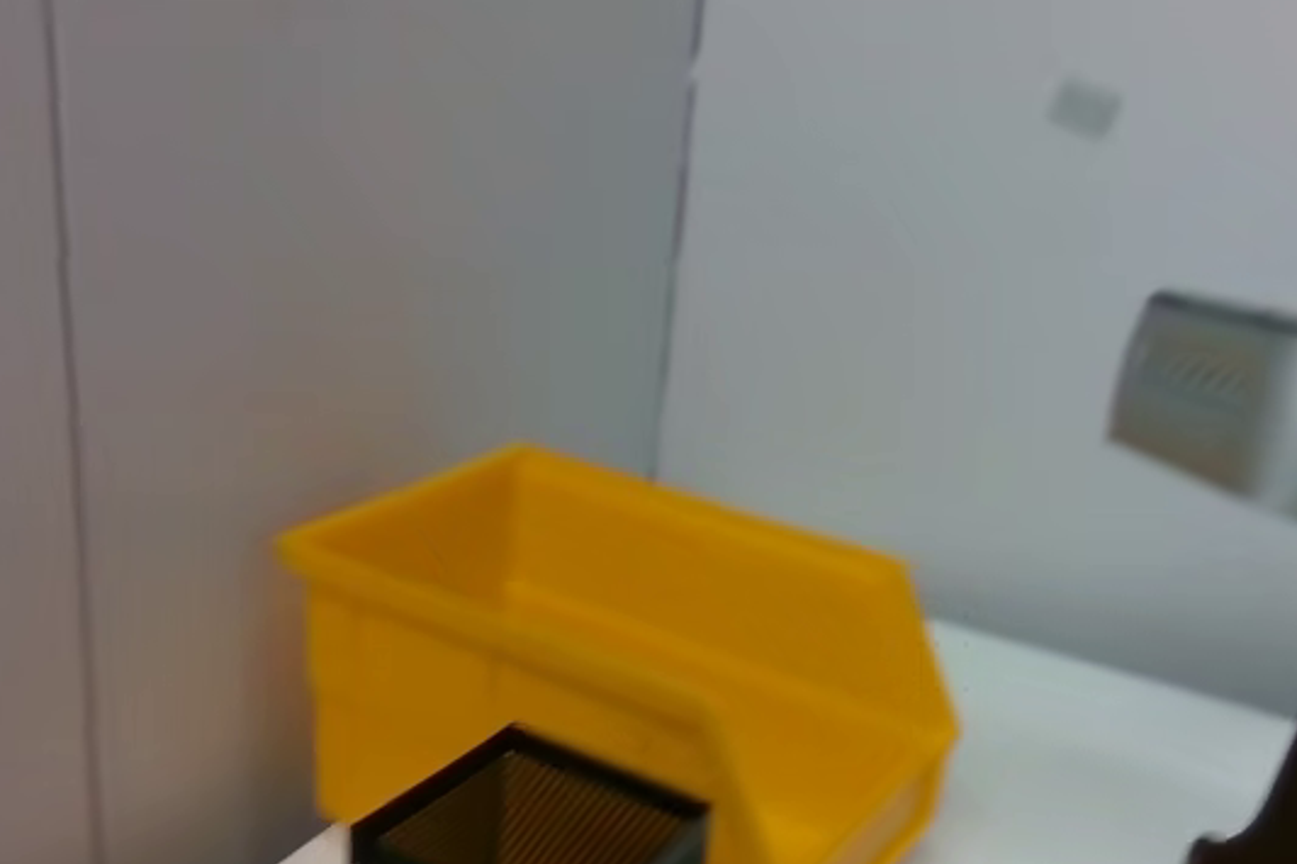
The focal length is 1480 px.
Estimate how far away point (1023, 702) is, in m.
0.71
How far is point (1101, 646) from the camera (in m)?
0.80
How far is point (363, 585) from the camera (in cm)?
50.2
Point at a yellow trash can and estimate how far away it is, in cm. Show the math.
Pixel: (738, 658)
Edges: (310, 618), (929, 814)
Apparent size = √((929 - 310)² + (814 - 618)²) = 649 px
Real size ≈ 23.5 cm
Depth = focal length × real size / apparent size = 1480 × 23.5 / 649 = 53.6 cm
